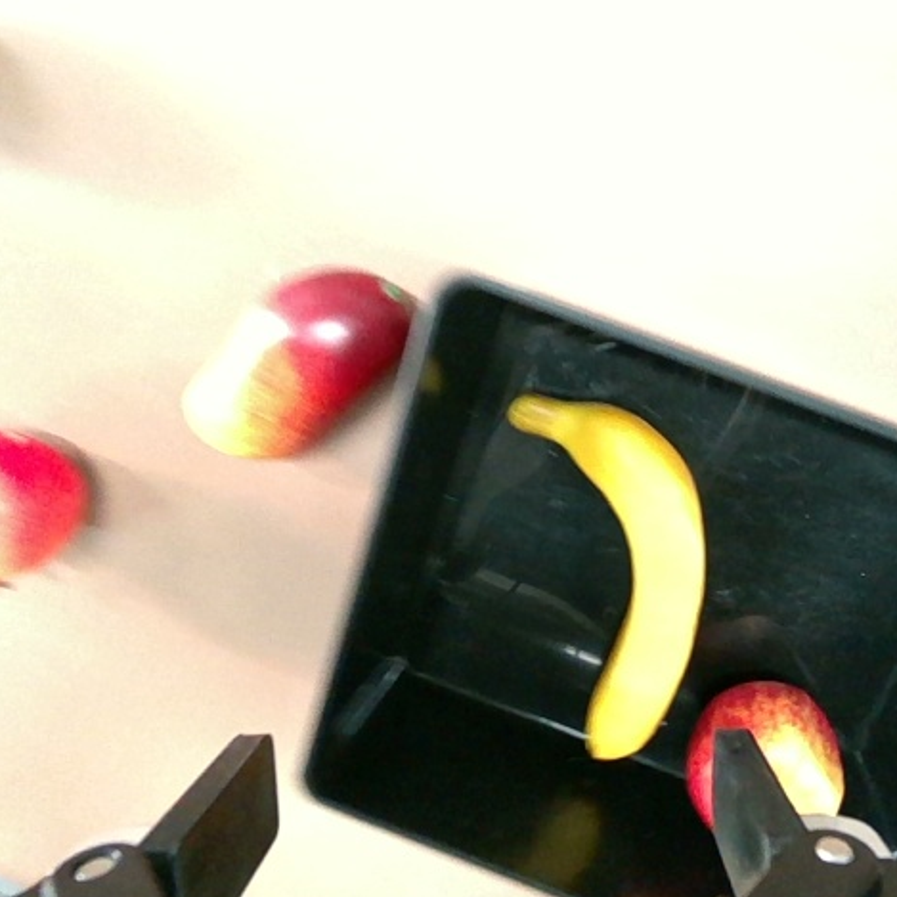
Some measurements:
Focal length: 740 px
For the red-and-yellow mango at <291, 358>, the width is 0.061 meters.
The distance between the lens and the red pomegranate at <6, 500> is 0.363 meters.
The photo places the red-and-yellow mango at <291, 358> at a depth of 0.317 meters.
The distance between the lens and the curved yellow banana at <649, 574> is 0.337 meters.
